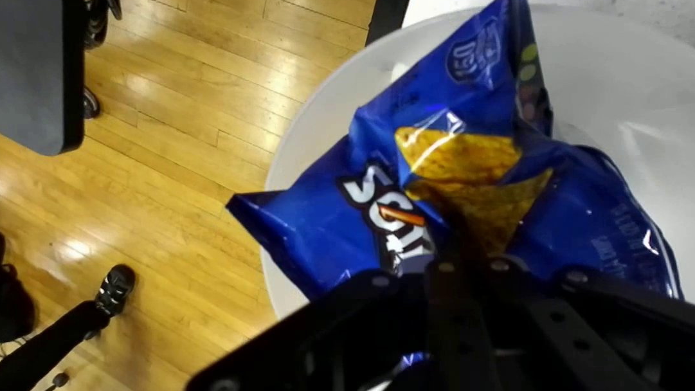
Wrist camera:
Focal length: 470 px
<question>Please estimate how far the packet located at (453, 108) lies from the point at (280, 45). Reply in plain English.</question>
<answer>Looks like 1359 mm.</answer>
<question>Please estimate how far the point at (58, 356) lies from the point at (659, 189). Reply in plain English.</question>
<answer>Looks like 2199 mm.</answer>
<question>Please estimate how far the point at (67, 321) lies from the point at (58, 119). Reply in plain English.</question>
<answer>Looks like 1970 mm.</answer>
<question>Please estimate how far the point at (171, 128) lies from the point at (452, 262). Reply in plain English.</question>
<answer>Looks like 1686 mm.</answer>
